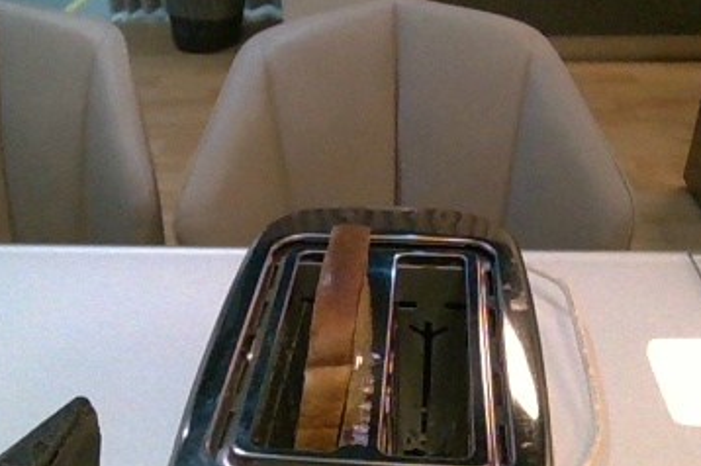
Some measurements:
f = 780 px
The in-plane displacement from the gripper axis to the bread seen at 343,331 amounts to 0.013 m left and 0.127 m down.
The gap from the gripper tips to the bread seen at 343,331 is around 0.236 m.
